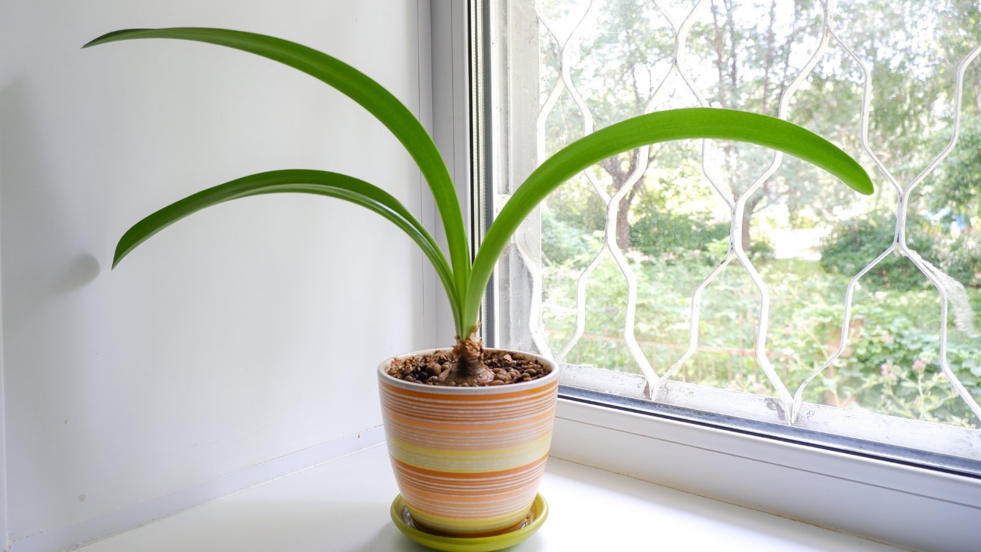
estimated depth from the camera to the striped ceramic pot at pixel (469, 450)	0.523m
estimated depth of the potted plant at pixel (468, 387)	0.526m
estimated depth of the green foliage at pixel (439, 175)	0.553m
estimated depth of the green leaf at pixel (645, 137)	0.497m
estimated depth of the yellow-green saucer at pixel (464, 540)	0.544m
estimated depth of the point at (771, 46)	0.650m
